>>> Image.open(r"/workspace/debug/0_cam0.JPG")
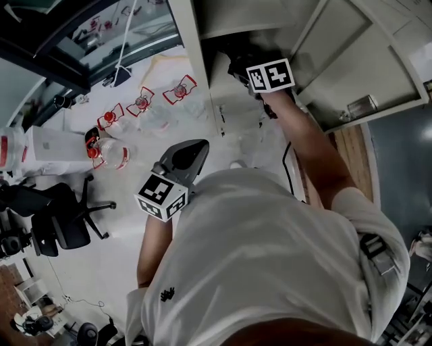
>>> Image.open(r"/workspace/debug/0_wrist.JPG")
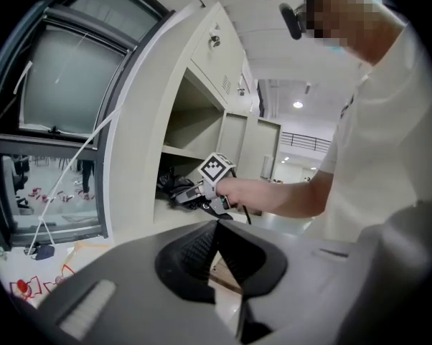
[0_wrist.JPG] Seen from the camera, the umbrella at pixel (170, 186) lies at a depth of 34 cm.
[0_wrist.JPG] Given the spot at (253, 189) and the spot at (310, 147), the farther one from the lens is the spot at (310, 147).
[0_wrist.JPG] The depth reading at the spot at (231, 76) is 39 cm.
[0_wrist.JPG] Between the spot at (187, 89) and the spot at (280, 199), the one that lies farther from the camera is the spot at (187, 89).
